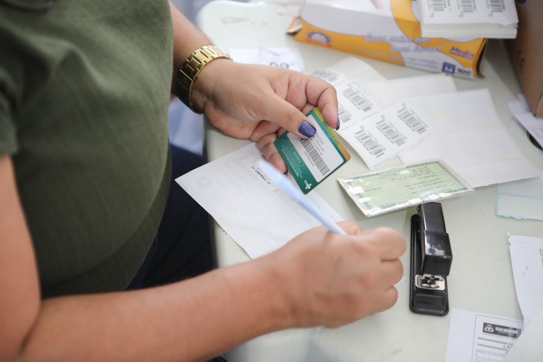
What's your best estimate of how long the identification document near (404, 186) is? 11.1 cm.
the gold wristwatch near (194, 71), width 1.8 cm.
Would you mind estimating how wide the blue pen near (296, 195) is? 0.7 cm.
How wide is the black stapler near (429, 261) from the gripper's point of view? 3.4 cm.
